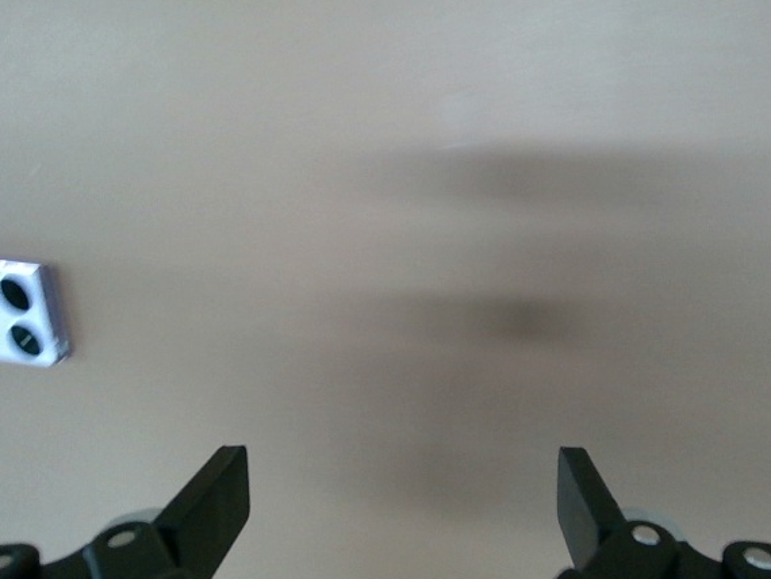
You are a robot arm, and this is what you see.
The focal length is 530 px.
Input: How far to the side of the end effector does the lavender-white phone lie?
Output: left: 0.316 m
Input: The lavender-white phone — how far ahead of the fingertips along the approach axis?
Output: 0.254 m
